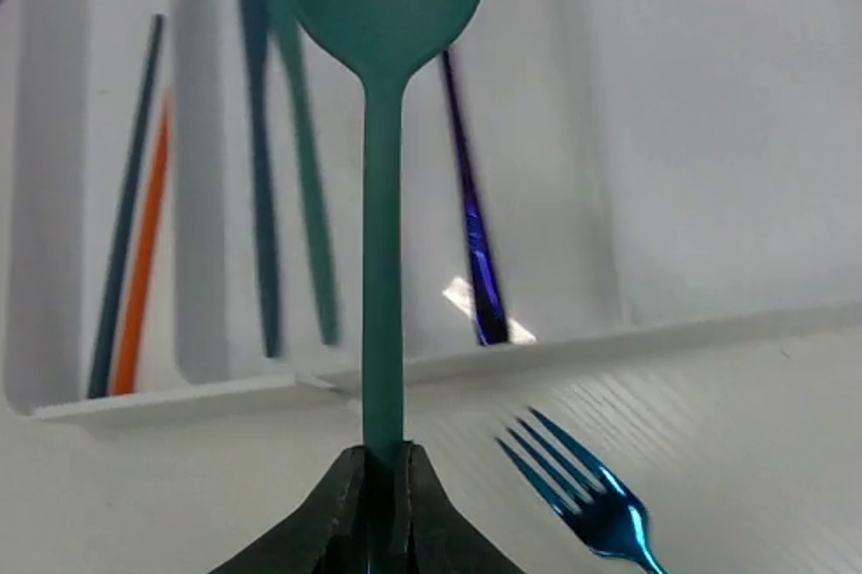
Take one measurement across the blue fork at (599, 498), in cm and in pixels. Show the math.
True size ≈ 2.3 cm
Edges: (570, 527), (619, 480)
Size in pixels = √((619 − 570)² + (527 − 480)²) = 68 px
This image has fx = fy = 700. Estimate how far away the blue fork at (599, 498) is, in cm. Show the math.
Distance = focal length × true size ÷ size in pixels = 700 × 2.3 ÷ 68 = 23.7 cm
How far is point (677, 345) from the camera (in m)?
0.23
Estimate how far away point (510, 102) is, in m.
0.26
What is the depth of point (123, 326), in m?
0.30
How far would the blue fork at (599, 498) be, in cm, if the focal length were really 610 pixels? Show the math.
Distance = focal length × true size ÷ size in pixels = 610 × 2.3 ÷ 68 = 20.6 cm
